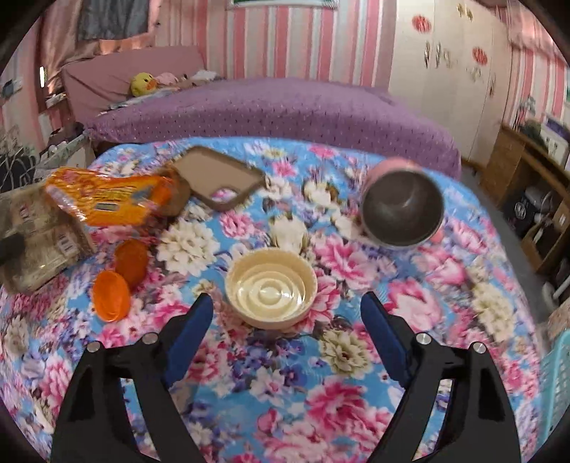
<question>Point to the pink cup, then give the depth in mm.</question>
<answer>[403, 207], 188 mm</answer>
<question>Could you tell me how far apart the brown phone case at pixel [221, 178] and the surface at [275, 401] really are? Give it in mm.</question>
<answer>228</answer>
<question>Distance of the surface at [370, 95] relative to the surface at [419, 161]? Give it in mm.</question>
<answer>747</answer>
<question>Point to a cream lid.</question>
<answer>[271, 297]</answer>
